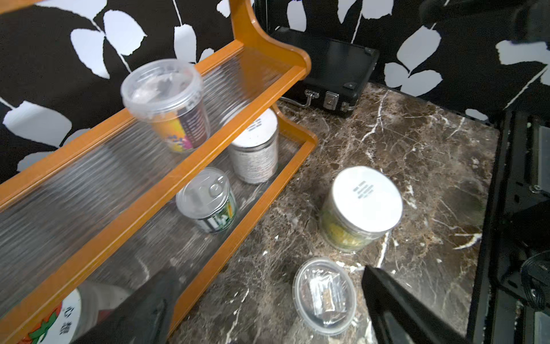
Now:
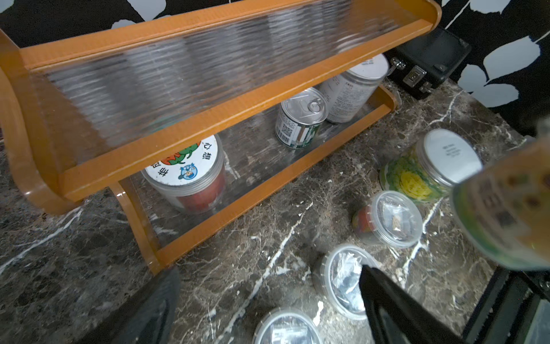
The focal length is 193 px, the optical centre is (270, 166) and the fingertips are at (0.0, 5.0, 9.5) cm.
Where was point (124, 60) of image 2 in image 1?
out of view
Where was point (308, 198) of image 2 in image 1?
[243, 286]
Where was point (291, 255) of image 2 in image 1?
out of view
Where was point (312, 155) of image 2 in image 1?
[236, 234]
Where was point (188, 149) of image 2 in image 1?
[43, 327]
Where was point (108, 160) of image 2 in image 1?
out of view
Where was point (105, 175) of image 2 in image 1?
out of view
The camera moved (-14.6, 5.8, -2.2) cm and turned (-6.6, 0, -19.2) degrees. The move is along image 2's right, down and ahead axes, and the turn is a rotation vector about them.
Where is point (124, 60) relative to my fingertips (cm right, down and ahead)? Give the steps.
In image 1: out of view, so can't triangulate
Depth by eye ≈ 17.8 cm
Right of the camera ≈ -13.5 cm
Down from the camera ≈ -9.2 cm
From the fingertips = (right, down, depth) - fingertips = (-13.5, -9.2, 17.8) - (0.0, 5.0, 9.5) = (-13.5, -14.2, 8.3) cm
Between the fingers? no
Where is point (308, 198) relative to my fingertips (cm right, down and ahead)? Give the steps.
In image 1: (243, 286)
Lens distortion: small
Corrected for the turn = (243, 286) rotated by (6.6, 0, 19.2) degrees = (212, 243)
Disparity in x = 212 - 308 = -96 px
Pixels from centre = 212 - 270 = -58 px
Depth = (focal length · move right - pixels from centre · move ahead) / disparity = (193 · (-14.6) - (-58) · (-2.2)) / (-96) = (-2817.8 - 127.6) / (-96) = -2945.4 / (-96) = 30.7 cm
Right of the camera ≈ 6.1 cm
Down from the camera ≈ 4.7 cm
From the fingertips = (right, down, depth) - fingertips = (6.1, 4.7, 30.7) - (0.0, 5.0, 9.5) = (6.1, -0.3, 21.2) cm
Between the fingers? no
